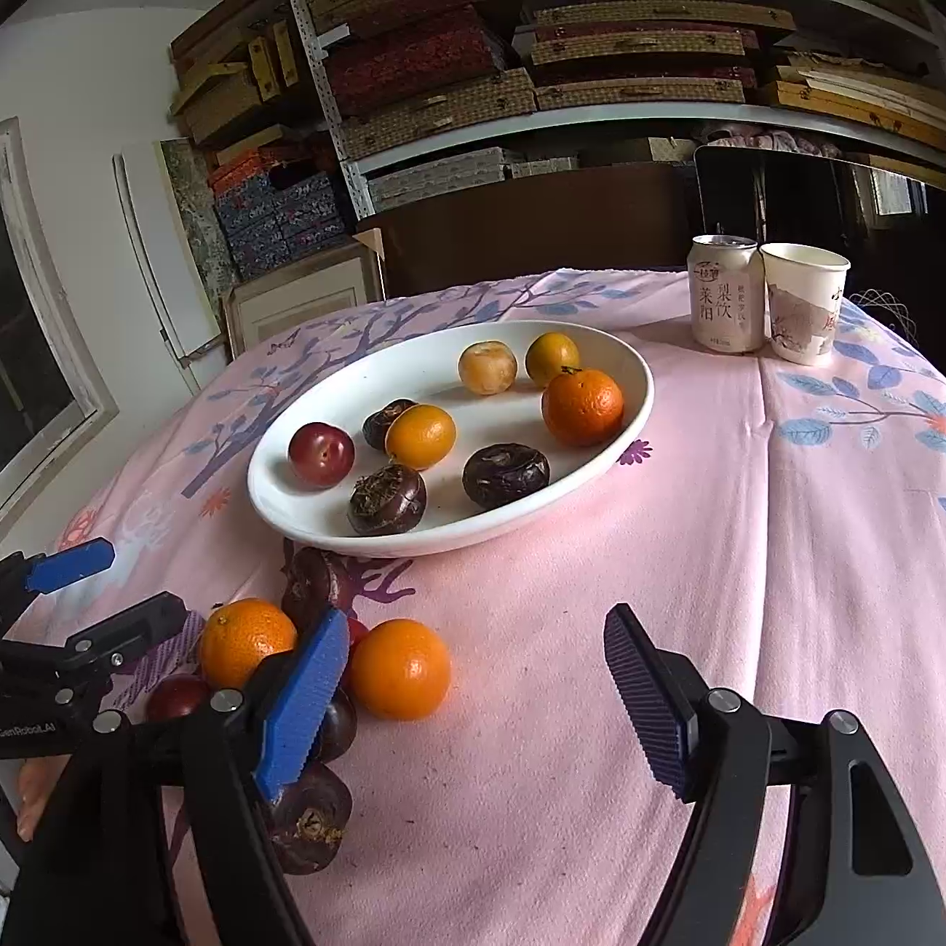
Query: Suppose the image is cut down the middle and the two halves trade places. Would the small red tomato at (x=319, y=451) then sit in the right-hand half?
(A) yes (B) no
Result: A
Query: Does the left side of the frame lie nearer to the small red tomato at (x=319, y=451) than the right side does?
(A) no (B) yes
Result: B
